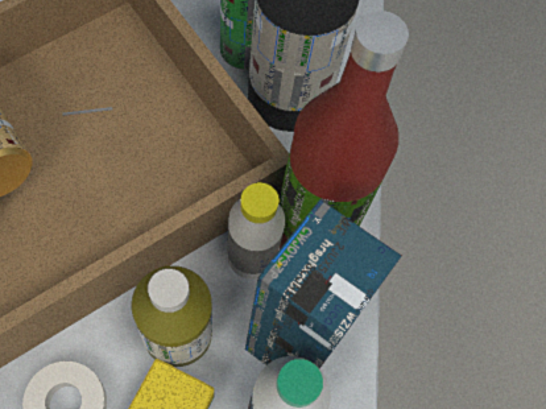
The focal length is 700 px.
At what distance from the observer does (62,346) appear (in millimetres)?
621

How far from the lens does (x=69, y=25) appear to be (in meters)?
0.751

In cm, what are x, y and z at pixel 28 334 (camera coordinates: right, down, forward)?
(-21.1, 11.2, 58.4)

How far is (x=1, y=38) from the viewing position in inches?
27.72

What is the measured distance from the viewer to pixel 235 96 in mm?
656

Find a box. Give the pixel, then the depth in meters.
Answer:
(315, 288), 0.442 meters

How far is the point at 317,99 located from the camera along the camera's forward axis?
1.646 feet

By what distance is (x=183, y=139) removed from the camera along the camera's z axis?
0.716 m

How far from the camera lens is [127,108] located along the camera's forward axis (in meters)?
0.725

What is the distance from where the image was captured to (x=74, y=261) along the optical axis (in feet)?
2.140

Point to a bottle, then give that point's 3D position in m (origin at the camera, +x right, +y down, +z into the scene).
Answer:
(347, 129), at (0.049, -0.049, 0.475)

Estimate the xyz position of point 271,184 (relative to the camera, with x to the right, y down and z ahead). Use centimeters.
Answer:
(-0.2, -1.8, 64.8)
